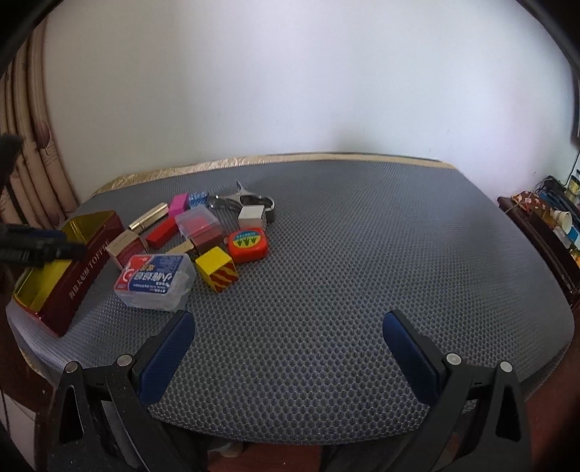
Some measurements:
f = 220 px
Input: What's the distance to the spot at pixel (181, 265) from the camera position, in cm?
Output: 21.8
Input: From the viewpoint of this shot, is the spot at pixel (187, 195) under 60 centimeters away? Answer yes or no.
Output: Yes.
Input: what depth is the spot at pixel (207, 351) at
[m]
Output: 0.192
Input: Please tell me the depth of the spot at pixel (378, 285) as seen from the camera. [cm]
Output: 22.9
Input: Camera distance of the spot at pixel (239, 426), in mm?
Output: 137
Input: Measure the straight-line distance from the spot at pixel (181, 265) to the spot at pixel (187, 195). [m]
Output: 0.219
